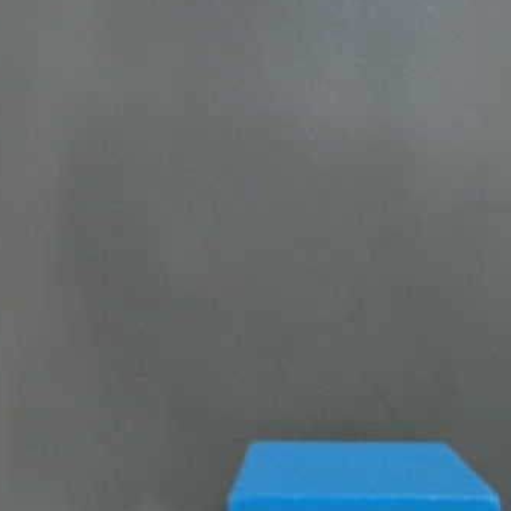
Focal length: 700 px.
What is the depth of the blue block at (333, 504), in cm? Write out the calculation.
True size ≈ 5.0 cm
Opposite edges: (228, 504), (499, 504)
Apparent size = 499 − 228 = 271 px
Distance = focal length × true size ÷ apparent size = 700 × 5.0 ÷ 271 = 12.9 cm
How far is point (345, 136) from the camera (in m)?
0.20
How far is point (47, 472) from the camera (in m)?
0.18
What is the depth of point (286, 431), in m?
0.19
